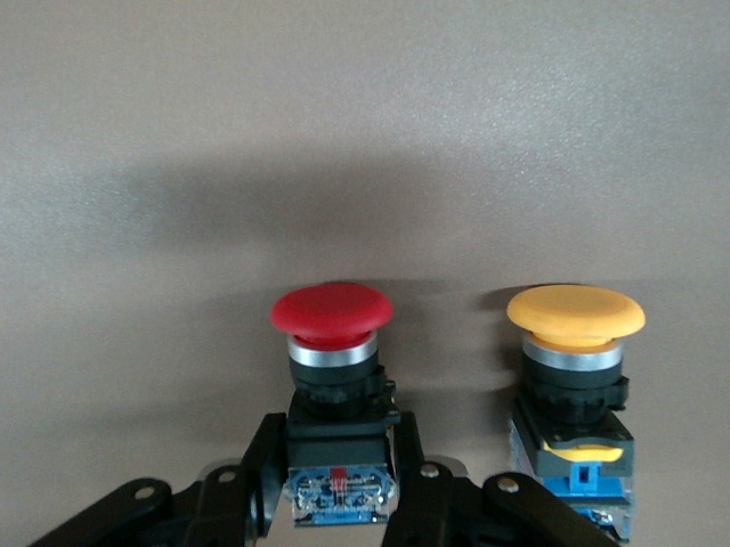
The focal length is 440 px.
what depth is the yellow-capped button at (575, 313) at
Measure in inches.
It's 5.2 in away.
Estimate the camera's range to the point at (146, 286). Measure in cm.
Estimated at 16.6 cm.
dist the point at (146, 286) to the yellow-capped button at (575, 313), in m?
I get 0.151 m.
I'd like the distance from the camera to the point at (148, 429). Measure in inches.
Somewhere near 7.2 in.
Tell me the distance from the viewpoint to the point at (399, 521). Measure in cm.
The depth is 9.0 cm.
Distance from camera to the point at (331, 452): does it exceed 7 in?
no
